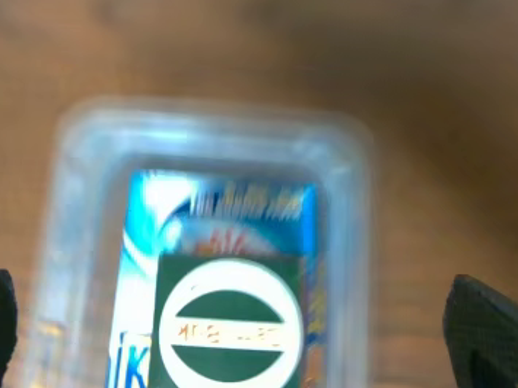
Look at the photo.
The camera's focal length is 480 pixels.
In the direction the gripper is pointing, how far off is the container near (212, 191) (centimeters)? 16.1cm
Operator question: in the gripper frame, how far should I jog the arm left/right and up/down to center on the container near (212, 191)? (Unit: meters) 0.011m left / 0.069m down
